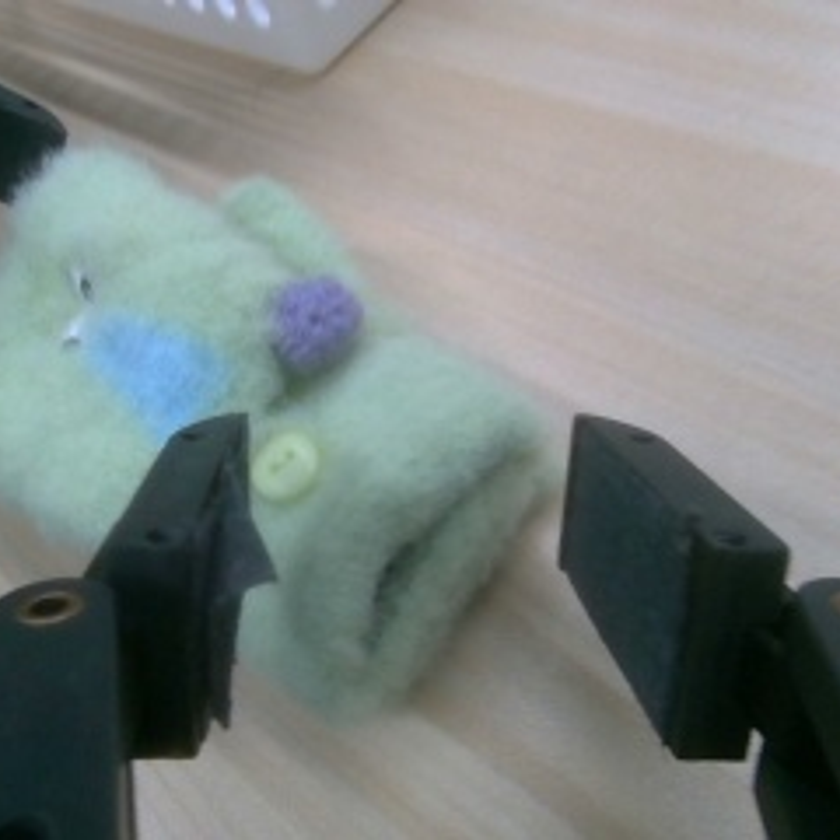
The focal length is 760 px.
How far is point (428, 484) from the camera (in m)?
0.123
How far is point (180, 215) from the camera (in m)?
0.143
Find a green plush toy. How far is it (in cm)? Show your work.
Position in the image: (176, 309)
Edges: (0, 253), (487, 570)
Size in the image = √((487 − 0)² + (570 − 253)²) = 581 px
Real size ≈ 10.8 cm
Depth = focal length × real size / size in the image = 760 × 10.8 / 581 = 14.1 cm
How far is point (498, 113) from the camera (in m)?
0.197
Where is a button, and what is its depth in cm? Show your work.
Position in the image: (285, 467)
Edges: (285, 435), (285, 498)
Size in the image = 498 − 435 = 63 px
Real size ≈ 1.1 cm
Depth = focal length × real size / size in the image = 760 × 1.1 / 63 = 13.3 cm
